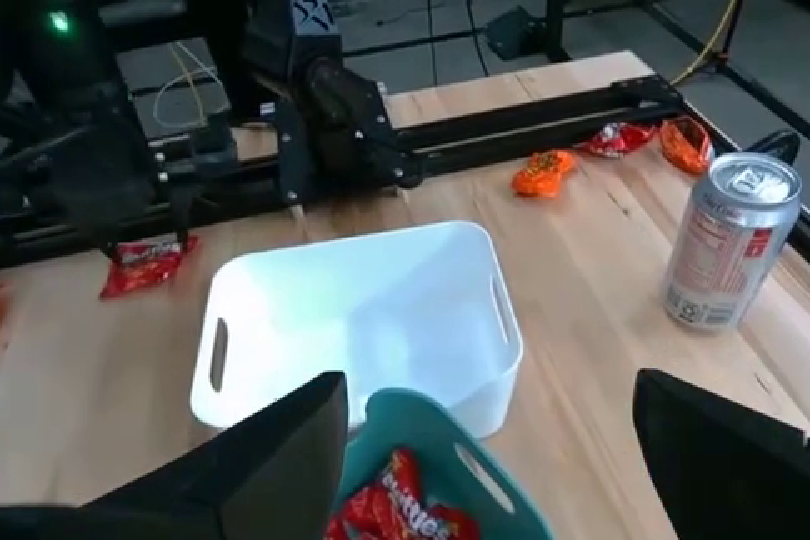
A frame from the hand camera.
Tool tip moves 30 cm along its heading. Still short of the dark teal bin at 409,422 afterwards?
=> no
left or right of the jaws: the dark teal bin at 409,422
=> left
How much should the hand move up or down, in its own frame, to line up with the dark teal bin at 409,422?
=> down by 12.2 cm
